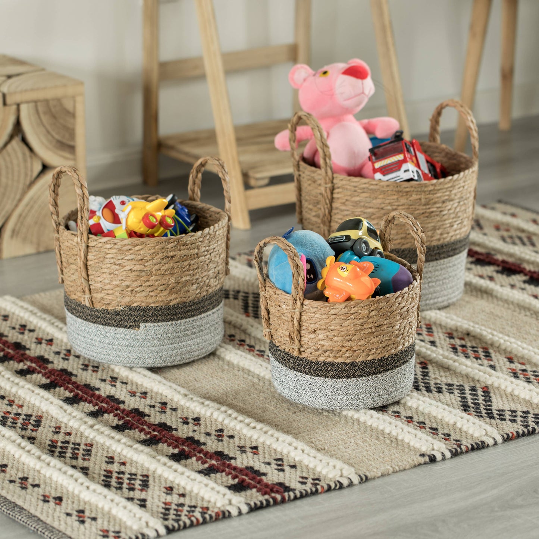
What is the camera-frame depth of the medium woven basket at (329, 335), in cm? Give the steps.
Edge pixels: (389, 214), (388, 404)
Actual size across the view ≈ 29.2 cm
Size in pixels = sqrt((389 - 388)^2 + (404 - 214)^2) = 190 px
Focal length ≈ 2060 px
Distance from the camera = focal length * actual size / size in pixels = 2060 * 29.2 / 190 = 316.6 cm
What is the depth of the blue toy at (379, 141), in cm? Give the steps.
Edge pixels: (371, 144), (390, 137)
Actual size across the view ≈ 3.6 cm
Size in pixels = sqrt((390 - 371)^2 + (144 - 137)^2) = 20 px
Distance from the camera = focal length * actual size / size in pixels = 2060 * 3.6 / 20 = 370.8 cm
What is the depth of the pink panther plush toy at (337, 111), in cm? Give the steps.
Edge pixels: (353, 58), (353, 176)
Actual size across the view ≈ 20.5 cm
Size in pixels = 176 - 58 = 118 px
Distance from the camera = focal length * actual size / size in pixels = 2060 * 20.5 / 118 = 357.9 cm
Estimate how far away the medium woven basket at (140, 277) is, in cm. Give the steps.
Edge pixels: (198, 161), (196, 358)
Actual size across the view ≈ 31.7 cm
Size in pixels = sqrt((198 - 196)^2 + (358 - 161)^2) = 197 px
Distance from the camera = focal length * actual size / size in pixels = 2060 * 31.7 / 197 = 331.5 cm
